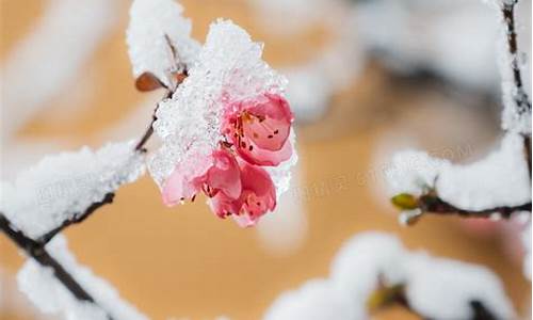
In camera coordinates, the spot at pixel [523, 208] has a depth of 0.430 m.
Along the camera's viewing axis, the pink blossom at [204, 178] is 0.388 m out.
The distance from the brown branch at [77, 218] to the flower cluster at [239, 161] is 0.064 m.
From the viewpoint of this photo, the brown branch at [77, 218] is 0.411 m away.
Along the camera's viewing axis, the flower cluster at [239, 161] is 0.399 m out.
